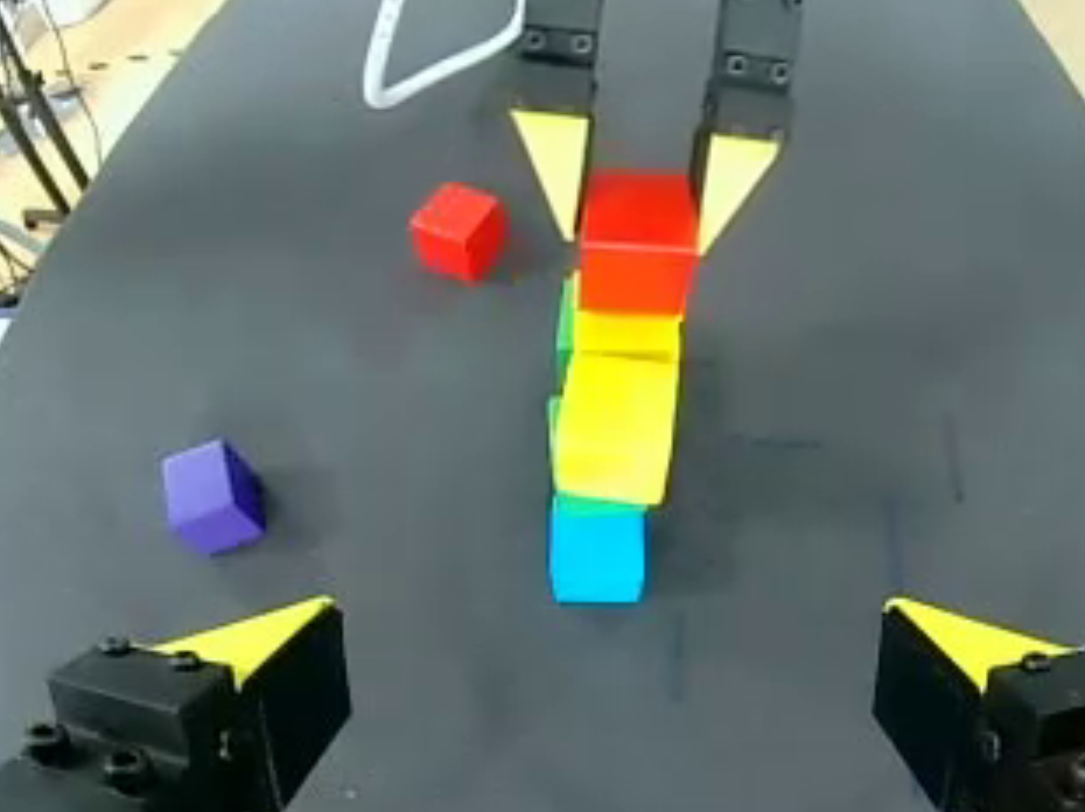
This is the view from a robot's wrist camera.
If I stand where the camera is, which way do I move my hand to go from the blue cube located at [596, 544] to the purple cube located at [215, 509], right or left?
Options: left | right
left
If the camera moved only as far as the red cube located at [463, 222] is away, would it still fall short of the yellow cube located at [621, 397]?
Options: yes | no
no
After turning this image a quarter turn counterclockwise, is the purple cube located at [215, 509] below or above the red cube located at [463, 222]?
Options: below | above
below
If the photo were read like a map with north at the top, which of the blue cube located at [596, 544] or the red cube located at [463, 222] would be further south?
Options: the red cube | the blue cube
the blue cube
